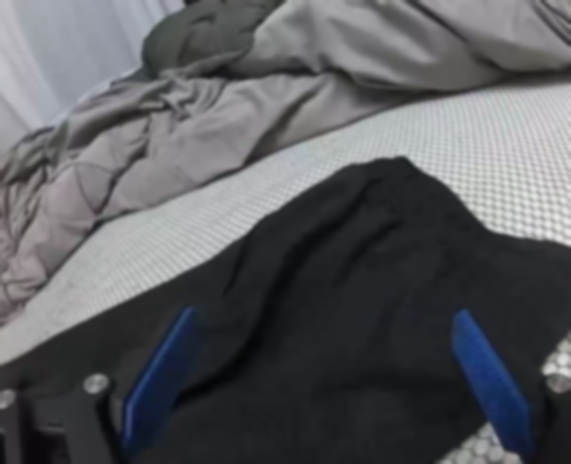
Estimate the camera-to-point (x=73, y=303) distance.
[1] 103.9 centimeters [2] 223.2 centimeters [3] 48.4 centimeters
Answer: [3] 48.4 centimeters
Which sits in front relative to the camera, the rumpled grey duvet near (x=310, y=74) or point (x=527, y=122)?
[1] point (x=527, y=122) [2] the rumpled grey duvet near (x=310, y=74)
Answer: [1] point (x=527, y=122)
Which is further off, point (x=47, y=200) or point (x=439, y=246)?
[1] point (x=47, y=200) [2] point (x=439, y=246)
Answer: [1] point (x=47, y=200)
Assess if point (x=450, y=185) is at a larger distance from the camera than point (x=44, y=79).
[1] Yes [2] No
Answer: [2] No
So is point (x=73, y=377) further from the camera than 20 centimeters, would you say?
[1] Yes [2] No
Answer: [1] Yes
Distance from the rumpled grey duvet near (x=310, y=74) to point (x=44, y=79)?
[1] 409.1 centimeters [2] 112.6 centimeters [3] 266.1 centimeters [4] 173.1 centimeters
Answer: [4] 173.1 centimeters
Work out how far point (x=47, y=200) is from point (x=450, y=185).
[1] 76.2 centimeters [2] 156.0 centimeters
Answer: [1] 76.2 centimeters
